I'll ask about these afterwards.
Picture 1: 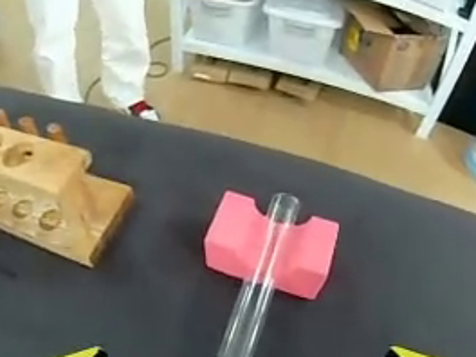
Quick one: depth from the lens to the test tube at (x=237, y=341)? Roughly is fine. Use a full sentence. The distance between the lens and the test tube at (x=237, y=341) is 9 inches.
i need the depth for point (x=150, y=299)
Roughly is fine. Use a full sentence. Point (x=150, y=299) has a depth from the camera of 10 inches.
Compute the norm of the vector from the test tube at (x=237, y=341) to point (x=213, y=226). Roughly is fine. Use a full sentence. The Euclidean distance from the test tube at (x=237, y=341) to point (x=213, y=226) measures 3 inches.
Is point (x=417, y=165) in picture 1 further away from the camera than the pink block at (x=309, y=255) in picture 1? Yes
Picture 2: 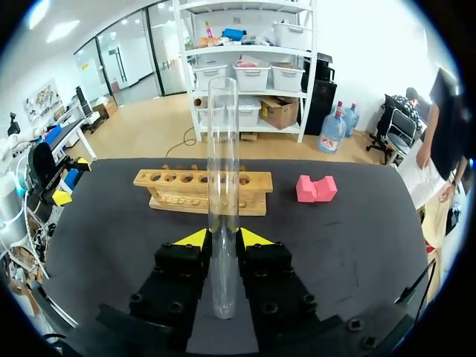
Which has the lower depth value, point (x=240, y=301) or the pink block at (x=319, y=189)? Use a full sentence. Of point (x=240, y=301) and the pink block at (x=319, y=189), the shallower in depth is point (x=240, y=301).
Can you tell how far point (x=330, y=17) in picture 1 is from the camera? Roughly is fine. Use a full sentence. Point (x=330, y=17) in picture 1 is at a depth of 53 inches.
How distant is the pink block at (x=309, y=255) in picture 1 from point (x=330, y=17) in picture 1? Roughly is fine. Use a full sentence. The 3D distance between point (x=330, y=17) in picture 1 and the pink block at (x=309, y=255) in picture 1 comes to 53 inches.
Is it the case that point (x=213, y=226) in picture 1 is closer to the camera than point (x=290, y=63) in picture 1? Yes
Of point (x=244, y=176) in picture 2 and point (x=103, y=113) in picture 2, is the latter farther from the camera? Yes
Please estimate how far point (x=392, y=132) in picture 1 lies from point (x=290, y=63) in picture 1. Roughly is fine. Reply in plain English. Straight-line distance, point (x=392, y=132) in picture 1 to point (x=290, y=63) in picture 1: 20 inches.
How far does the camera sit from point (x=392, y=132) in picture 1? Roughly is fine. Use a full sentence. From the look of it, point (x=392, y=132) in picture 1 is 60 inches from the camera.
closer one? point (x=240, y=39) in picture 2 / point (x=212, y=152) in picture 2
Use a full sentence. Out of point (x=240, y=39) in picture 2 and point (x=212, y=152) in picture 2, closest to the camera is point (x=212, y=152) in picture 2.
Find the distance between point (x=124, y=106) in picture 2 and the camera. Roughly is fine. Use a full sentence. Point (x=124, y=106) in picture 2 lies at roughly 123 inches from the camera.
